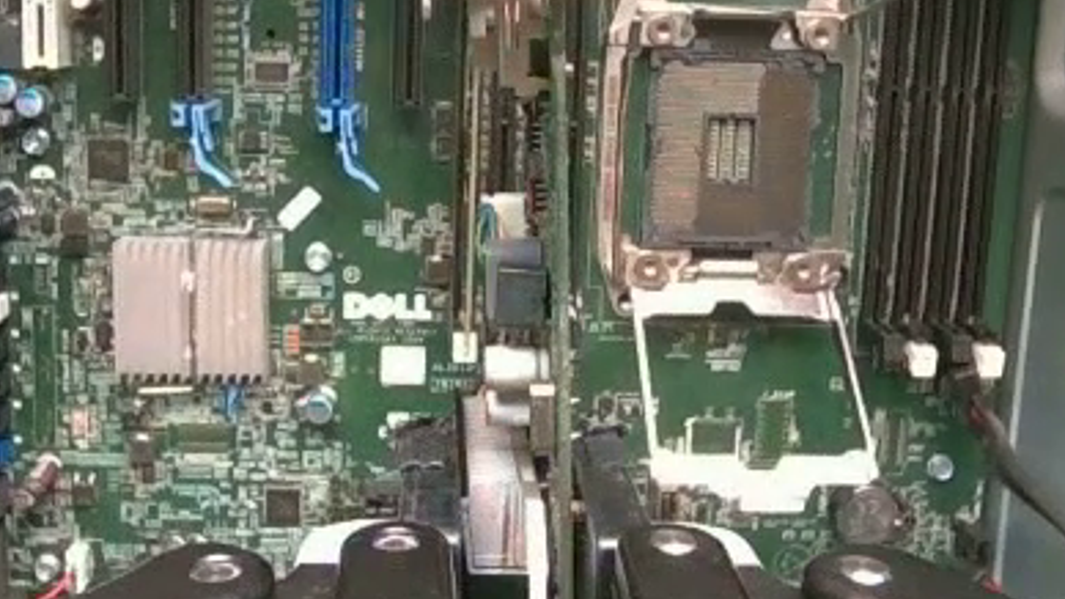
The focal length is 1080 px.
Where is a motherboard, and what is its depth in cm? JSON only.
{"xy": [262, 380], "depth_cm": 32.1}
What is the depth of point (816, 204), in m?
0.324
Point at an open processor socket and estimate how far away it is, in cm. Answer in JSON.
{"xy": [728, 144], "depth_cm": 32.0}
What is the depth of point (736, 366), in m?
0.331
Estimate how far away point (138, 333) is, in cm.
31.2
